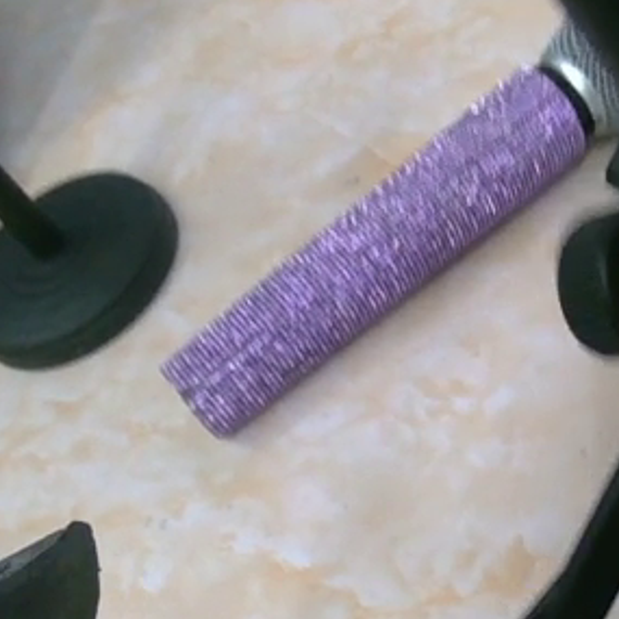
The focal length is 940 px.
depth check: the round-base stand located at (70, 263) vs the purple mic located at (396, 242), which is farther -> The round-base stand.
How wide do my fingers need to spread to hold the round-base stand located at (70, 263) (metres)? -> ~0.074 metres.
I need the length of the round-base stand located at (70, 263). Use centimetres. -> ~10.7 centimetres.
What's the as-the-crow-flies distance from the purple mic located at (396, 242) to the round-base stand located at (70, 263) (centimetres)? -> ~16.7 centimetres.
